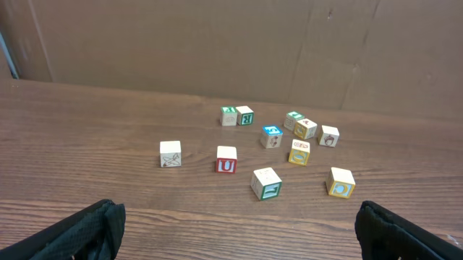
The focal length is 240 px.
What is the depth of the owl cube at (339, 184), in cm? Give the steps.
Physical span ≈ 4.0 cm
Edges: (337, 196), (343, 169)
Span in the image = √((343 − 337)² + (196 − 169)²) = 28 px
Depth = focal length × physical span / span in the image = 240 × 4.0 / 28 = 34.3 cm
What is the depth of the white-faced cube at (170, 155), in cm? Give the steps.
Physical span ≈ 3.9 cm
Edges: (169, 141), (171, 166)
Span in the image = √((171 − 169)² + (166 − 141)²) = 25 px
Depth = focal length × physical span / span in the image = 240 × 3.9 / 25 = 37.4 cm
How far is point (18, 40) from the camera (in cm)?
59.4
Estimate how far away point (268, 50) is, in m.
0.56
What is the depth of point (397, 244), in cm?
6.6
